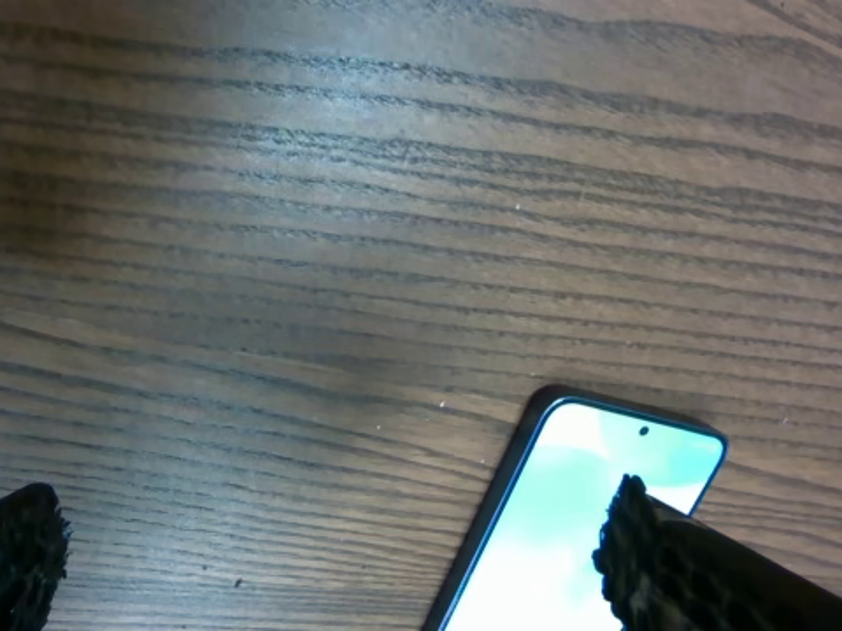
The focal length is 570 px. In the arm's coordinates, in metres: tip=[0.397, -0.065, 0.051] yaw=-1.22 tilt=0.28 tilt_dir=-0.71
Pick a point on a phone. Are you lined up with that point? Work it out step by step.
Phone: at (523, 584)
Spot straight below the gripper: (284, 377)
Error right in the picture ≈ 0.078 m
Error up in the picture ≈ -0.081 m
Picture right, in the arm's axes = (cos(yaw), sin(yaw)) = (cos(-1.22), sin(-1.22)) = (0.344, -0.939)
Picture up, in the arm's axes = (-sin(yaw), cos(yaw)) = (0.939, 0.344)
Move = error right × picture right + error up × picture up = 0.078 × (0.344, -0.939) + (-0.081) × (0.939, 0.344) = (-0.049, -0.101) m
New position = tip + move = (0.397, -0.065) + (-0.049, -0.101) = (0.348, -0.166) m
Length of the move = √((-0.049)² + (-0.101)²) = 0.112 m
Lined up (within 0.02 m)? 0.112 ≥ 0.02, so no
